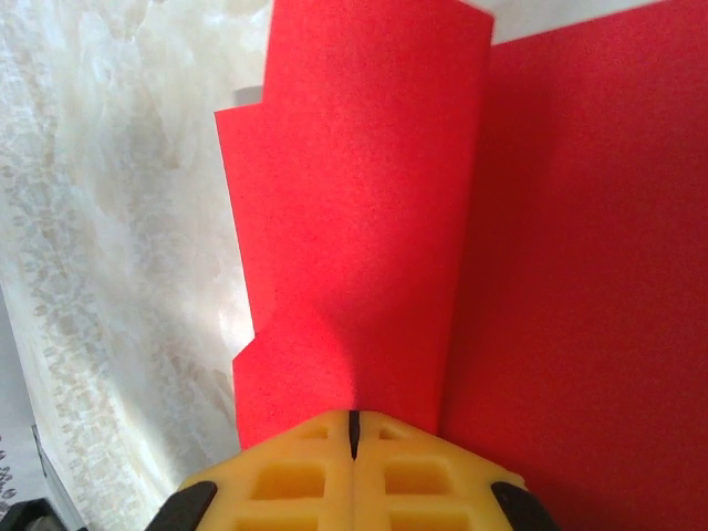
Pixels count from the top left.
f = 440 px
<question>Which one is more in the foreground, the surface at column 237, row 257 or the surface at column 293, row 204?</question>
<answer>surface at column 293, row 204</answer>
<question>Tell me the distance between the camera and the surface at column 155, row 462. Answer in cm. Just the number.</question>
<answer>21.4</answer>
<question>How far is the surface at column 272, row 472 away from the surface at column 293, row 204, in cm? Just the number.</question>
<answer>5.1</answer>
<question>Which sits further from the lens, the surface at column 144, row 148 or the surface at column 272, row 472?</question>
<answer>surface at column 144, row 148</answer>
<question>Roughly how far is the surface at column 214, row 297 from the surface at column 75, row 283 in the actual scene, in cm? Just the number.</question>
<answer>16.3</answer>
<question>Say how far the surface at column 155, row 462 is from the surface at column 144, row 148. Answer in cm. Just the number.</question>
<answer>15.6</answer>
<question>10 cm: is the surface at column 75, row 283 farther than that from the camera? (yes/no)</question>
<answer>yes</answer>
